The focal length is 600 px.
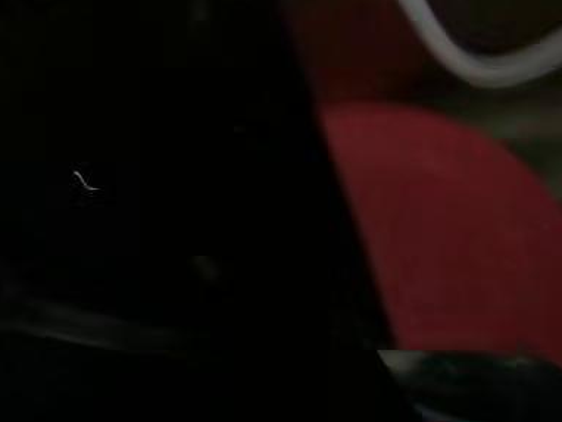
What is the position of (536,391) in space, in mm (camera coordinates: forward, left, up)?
(115, -48, -34)

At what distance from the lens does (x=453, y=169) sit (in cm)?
39.7

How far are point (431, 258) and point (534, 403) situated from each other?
26.0 cm

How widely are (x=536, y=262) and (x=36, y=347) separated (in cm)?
33.7

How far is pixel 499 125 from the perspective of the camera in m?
0.424

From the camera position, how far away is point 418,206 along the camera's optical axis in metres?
0.383

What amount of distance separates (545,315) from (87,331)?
0.311 m

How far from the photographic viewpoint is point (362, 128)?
1.280 feet

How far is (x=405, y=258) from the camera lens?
36.5 centimetres

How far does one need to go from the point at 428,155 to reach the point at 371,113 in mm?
46

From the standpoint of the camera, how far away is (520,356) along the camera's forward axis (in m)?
0.122

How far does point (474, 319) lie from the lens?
355mm

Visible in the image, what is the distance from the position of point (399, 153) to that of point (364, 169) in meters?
0.029

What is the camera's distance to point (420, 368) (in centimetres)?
11.1

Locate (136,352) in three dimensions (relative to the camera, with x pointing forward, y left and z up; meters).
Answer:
(0.104, 0.026, -0.025)

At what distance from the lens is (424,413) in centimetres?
10.5

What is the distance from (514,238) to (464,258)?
36 mm

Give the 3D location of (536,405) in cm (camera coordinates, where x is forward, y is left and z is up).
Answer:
(11.3, -4.7, -3.6)
